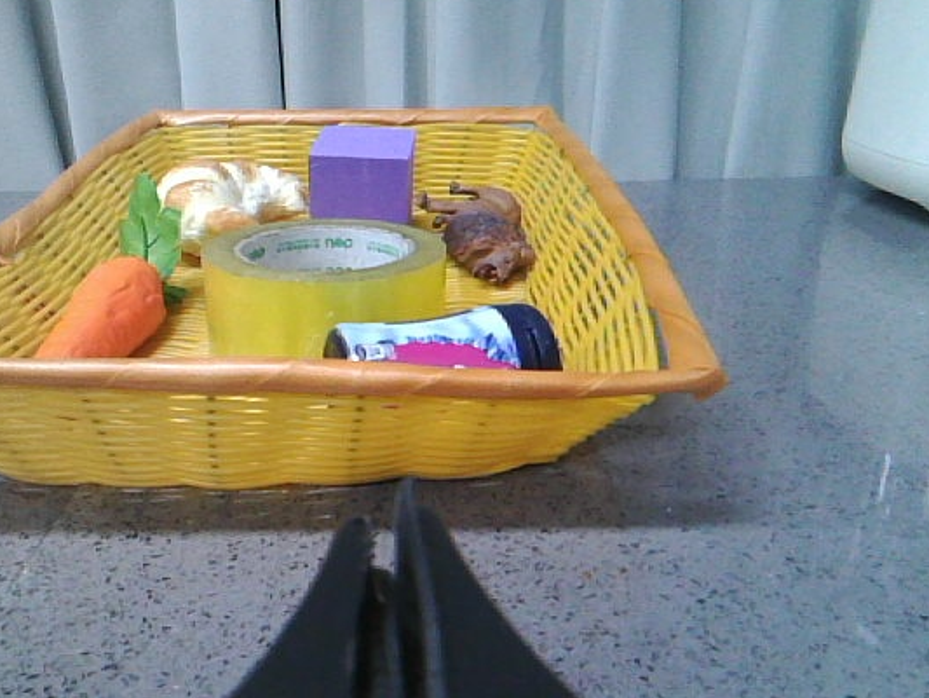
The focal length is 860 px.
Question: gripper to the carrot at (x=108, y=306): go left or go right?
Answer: left

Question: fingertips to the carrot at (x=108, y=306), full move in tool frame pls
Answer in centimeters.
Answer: left by 12.3cm, down by 4.7cm and forward by 26.5cm

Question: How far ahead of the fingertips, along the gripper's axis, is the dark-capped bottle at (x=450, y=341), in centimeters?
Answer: 18.3cm

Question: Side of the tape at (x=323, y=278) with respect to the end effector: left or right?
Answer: left

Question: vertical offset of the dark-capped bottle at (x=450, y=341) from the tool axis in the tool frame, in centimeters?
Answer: down by 3.3cm

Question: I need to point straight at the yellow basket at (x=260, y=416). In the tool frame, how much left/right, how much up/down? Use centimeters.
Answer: left by 3.9cm and down by 4.2cm

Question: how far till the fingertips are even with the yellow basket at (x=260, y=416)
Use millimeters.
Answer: 141mm

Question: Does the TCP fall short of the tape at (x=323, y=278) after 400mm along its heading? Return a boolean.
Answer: false

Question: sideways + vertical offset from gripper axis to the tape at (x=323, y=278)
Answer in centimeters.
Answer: left by 2.5cm and down by 2.5cm

